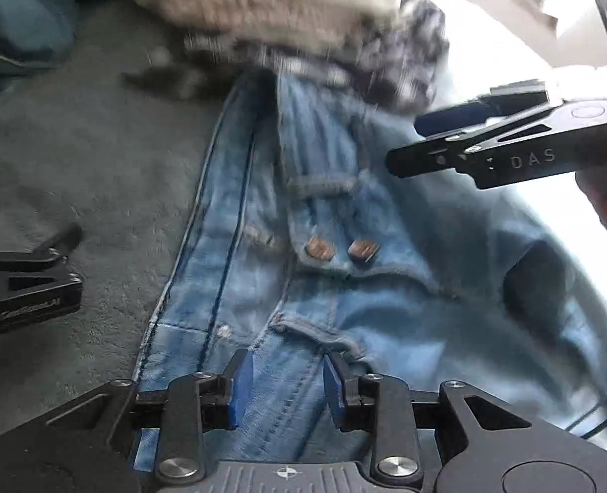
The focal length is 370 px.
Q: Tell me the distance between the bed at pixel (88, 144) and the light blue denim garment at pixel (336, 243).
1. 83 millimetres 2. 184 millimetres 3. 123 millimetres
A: 2. 184 millimetres
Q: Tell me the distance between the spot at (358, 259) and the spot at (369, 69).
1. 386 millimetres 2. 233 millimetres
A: 2. 233 millimetres
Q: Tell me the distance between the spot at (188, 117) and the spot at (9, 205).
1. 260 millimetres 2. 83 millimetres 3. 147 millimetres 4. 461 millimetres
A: 3. 147 millimetres
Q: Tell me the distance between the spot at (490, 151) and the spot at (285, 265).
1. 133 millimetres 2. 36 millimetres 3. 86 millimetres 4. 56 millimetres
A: 1. 133 millimetres
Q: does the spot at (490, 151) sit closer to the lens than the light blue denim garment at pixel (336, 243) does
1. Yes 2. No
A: 1. Yes
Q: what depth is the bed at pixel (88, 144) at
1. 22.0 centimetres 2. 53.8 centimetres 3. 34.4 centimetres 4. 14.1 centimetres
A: 1. 22.0 centimetres
